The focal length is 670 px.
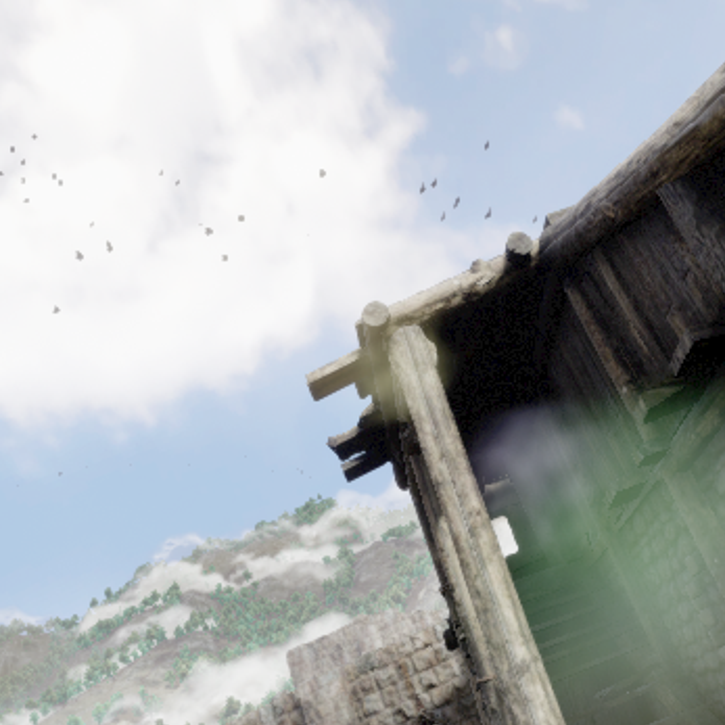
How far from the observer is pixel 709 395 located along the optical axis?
16.0 ft

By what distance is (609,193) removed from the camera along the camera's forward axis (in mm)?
5675

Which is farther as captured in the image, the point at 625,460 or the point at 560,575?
the point at 560,575

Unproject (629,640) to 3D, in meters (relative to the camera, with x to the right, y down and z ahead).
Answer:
(3.51, 3.64, 8.07)

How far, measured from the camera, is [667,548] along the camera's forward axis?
663 cm

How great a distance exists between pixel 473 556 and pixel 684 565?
2.33m

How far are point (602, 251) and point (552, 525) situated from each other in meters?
5.57

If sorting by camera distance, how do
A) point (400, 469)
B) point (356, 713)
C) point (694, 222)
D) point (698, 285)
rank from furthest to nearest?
point (356, 713) → point (400, 469) → point (698, 285) → point (694, 222)

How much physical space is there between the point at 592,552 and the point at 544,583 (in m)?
1.08

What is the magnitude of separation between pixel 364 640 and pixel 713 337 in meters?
37.9

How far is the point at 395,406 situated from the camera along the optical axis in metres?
8.29

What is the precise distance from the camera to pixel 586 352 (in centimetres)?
758

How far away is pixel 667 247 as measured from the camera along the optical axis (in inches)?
208

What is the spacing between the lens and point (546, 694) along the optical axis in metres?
5.20

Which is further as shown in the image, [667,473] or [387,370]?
[387,370]

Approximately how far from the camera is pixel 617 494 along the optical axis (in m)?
6.64

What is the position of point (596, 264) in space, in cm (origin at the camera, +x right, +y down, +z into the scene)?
(245, -100, 673)

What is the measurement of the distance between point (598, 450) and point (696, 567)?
2.28 metres

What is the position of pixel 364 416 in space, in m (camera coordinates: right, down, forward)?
(0.10, 0.78, 9.38)

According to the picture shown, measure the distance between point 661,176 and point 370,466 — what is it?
7108 mm

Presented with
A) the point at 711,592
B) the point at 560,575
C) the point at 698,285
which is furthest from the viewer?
the point at 560,575

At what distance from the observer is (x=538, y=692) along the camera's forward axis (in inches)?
205

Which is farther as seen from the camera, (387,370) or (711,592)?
(387,370)
